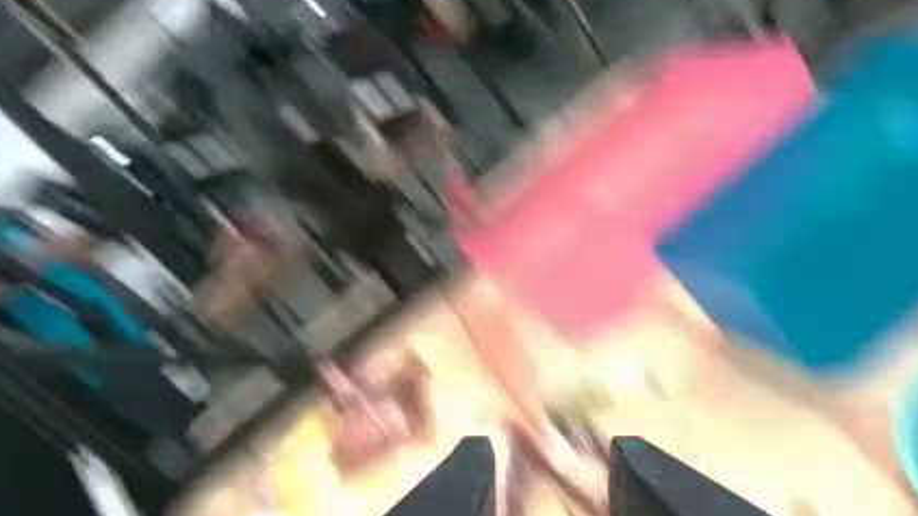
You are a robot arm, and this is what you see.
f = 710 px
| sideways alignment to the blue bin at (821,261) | Right 12.0 centimeters. |
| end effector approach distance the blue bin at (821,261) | 18.9 centimeters. |
